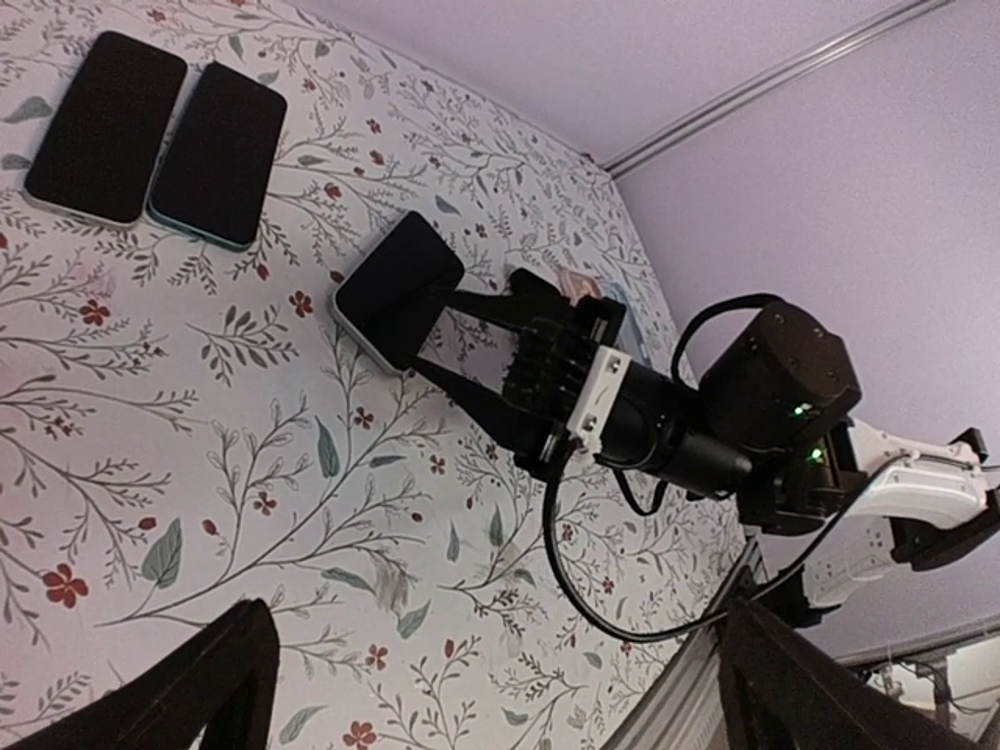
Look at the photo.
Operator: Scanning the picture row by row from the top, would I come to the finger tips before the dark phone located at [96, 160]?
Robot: No.
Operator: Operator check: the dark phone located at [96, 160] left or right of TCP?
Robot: Easy: left.
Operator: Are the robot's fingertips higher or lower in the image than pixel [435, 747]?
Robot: The robot's fingertips are higher in the image.
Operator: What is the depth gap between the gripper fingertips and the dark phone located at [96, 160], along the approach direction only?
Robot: 179 mm or so.
